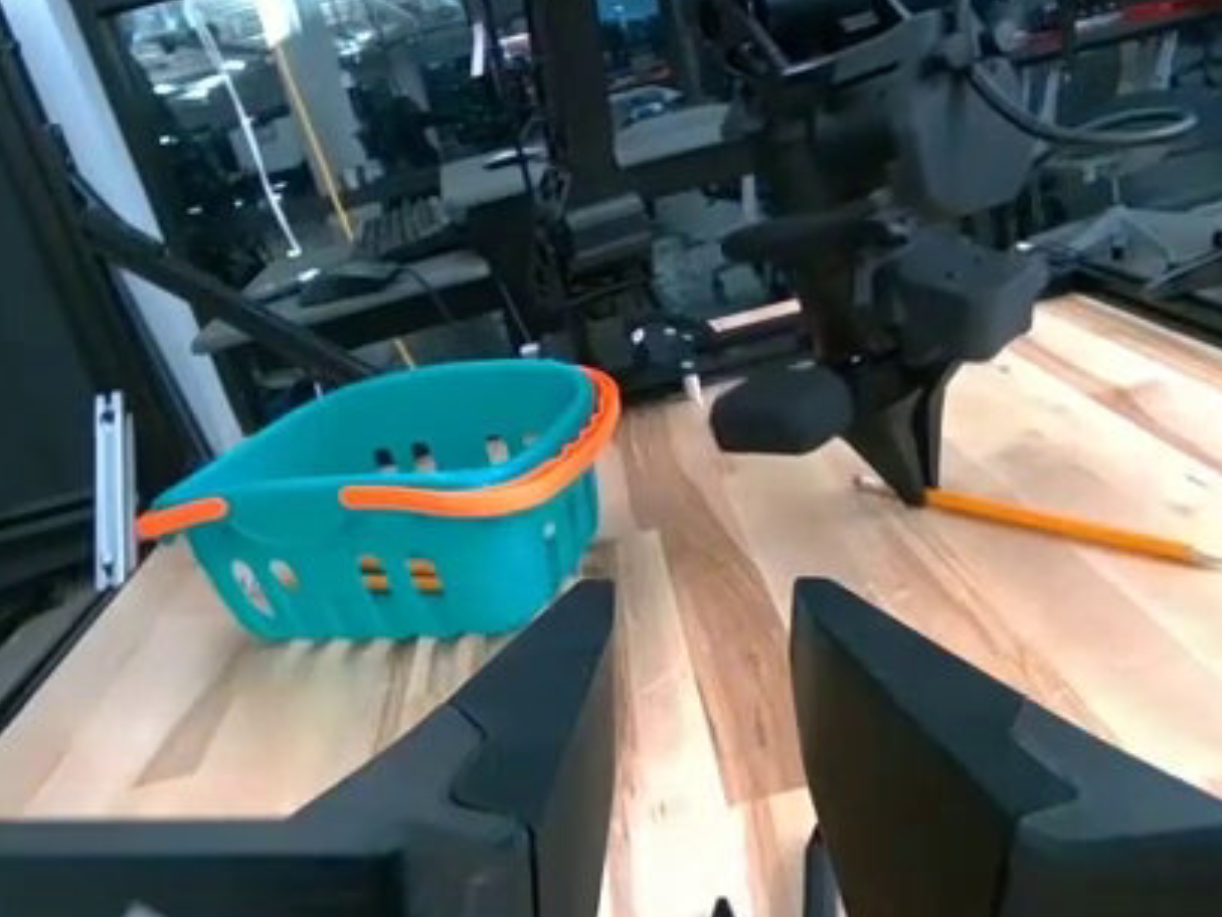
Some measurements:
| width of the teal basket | 23 cm |
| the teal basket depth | 46 cm |
